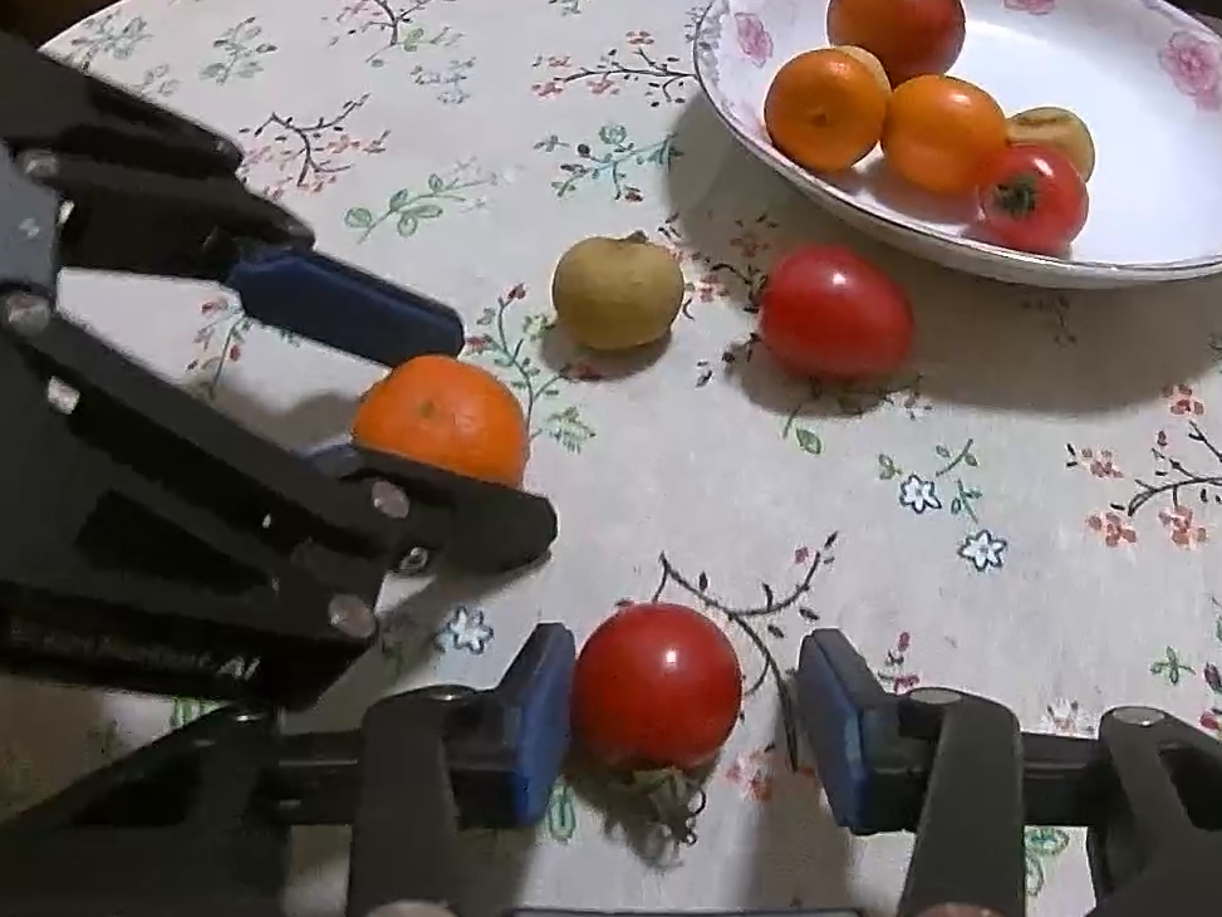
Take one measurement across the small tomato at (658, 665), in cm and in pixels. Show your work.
Real size: about 2.7 cm
Endpoints: (655, 769), (661, 602)
Size in pixels = sqrt((661 - 655)^2 + (769 - 602)^2) = 167 px
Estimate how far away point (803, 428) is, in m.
0.21
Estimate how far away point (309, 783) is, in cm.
8.3
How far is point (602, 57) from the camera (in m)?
0.30
